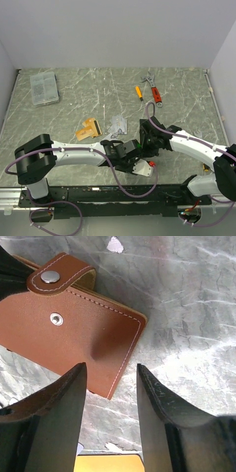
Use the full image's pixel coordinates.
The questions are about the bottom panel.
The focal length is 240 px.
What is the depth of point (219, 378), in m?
0.161
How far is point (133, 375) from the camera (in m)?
0.179
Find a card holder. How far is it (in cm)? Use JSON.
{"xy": [64, 331], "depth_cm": 14.4}
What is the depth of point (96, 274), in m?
0.153
